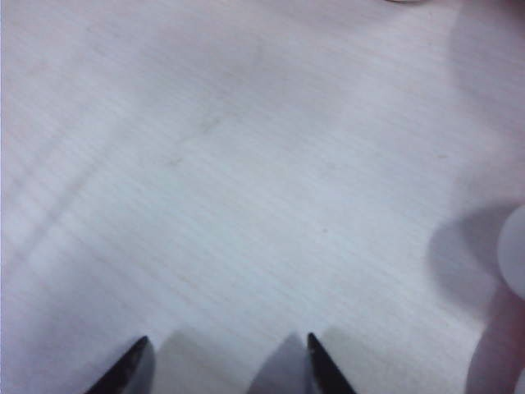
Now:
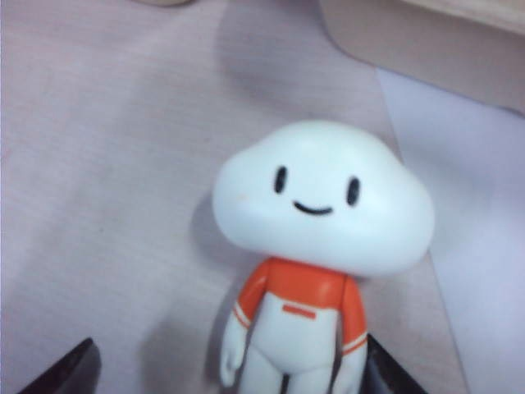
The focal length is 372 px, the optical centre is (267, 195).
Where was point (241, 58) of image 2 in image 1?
[477, 76]
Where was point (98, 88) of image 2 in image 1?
[317, 73]
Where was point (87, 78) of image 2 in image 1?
[303, 59]
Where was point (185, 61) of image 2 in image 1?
[414, 65]
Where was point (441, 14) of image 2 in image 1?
out of view
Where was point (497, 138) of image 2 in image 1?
out of view
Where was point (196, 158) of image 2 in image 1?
[431, 175]
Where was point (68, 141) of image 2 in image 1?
[284, 125]
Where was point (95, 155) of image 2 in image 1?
[315, 147]
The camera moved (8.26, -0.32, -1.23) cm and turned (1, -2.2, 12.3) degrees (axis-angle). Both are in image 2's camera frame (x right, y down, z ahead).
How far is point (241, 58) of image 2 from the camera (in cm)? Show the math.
Same point in image 1: (477, 76)
Lens distortion: small
With the camera's turn undone = (477, 76) rotated by (-1, 2.2, -12.3) degrees = (464, 37)
Shift in x = 464 - 241 = 223 px
Pixels from centre = 464 - 267 = 197 px
Depth = (focal length × move right - pixels from centre × move ahead) / shift = (372 × 8.26 - 197 × (-1.23)) / 223 = (3072.72 - (-242.31)) / 223 = 3315.03 / 223 = 14.9 cm
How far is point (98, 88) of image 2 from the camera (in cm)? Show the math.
Same point in image 1: (317, 73)
Lens distortion: small
With the camera's turn undone = (317, 73) rotated by (-1, 2.2, -12.3) degrees = (305, 70)
Shift in x = 305 - 98 = 207 px
Pixels from centre = 305 - 267 = 38 px
Depth = (focal length × move right - pixels from centre × move ahead) / shift = (372 × 8.26 - 38 × (-1.23)) / 207 = (3072.72 - (-46.74)) / 207 = 3119.46 / 207 = 15.1 cm
